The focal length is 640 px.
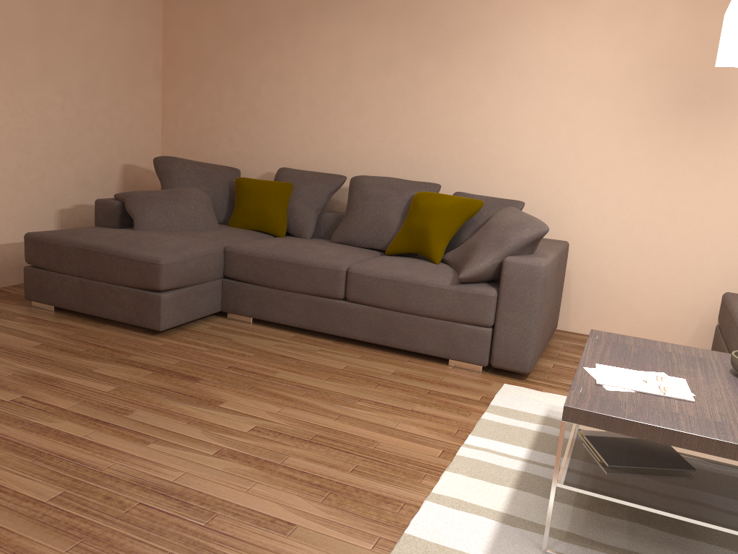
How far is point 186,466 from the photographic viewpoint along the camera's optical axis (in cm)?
265

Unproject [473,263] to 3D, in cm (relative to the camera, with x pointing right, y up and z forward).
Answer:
(65, 8, 396)

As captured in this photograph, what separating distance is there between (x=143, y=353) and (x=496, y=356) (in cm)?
218

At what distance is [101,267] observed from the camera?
14.1 feet

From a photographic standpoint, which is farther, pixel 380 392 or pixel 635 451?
pixel 380 392

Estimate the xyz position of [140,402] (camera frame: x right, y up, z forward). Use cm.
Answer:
(-115, -63, 321)

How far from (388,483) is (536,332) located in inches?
64.1

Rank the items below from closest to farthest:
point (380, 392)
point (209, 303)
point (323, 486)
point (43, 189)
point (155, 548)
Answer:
point (155, 548) → point (323, 486) → point (380, 392) → point (209, 303) → point (43, 189)

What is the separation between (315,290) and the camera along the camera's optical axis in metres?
4.41

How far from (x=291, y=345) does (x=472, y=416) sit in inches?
56.5

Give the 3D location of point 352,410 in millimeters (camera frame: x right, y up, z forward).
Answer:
(-85, -694, 3336)

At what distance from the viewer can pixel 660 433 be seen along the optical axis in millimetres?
2036

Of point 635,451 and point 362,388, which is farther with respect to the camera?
point 362,388

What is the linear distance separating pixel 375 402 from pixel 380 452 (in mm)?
575

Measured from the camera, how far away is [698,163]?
4.65 meters

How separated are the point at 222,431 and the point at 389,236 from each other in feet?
7.62

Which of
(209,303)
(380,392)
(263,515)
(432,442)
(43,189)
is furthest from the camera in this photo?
(43,189)

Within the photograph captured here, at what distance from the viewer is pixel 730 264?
4668 mm

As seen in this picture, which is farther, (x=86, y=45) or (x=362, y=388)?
(x=86, y=45)

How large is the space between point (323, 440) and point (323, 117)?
3561 mm

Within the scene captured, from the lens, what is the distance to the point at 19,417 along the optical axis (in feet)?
9.70

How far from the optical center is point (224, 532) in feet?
7.31

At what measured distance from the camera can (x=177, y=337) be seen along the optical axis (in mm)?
4252
